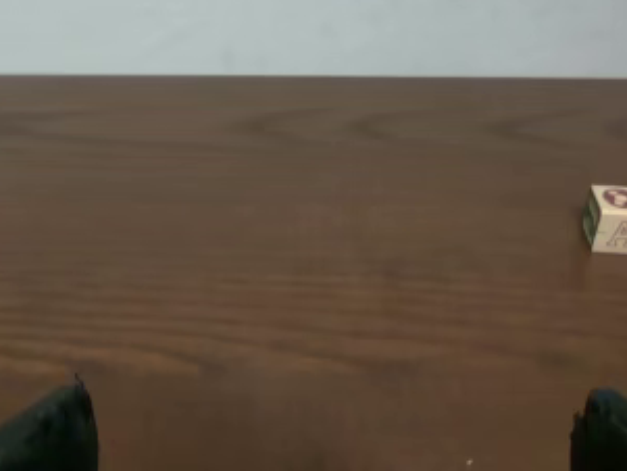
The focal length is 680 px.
What's the distance from my viewpoint to pixel (246, 169)? Give it in inches. Leave out the unit.
18.7
Find the distance between pixel (30, 73) and the camera. Give it in inches. Leave out the unit.
24.1
Is the distance from the camera to pixel (521, 217) smaller than the distance from the camera to pixel (615, 344)? Yes or no?
no
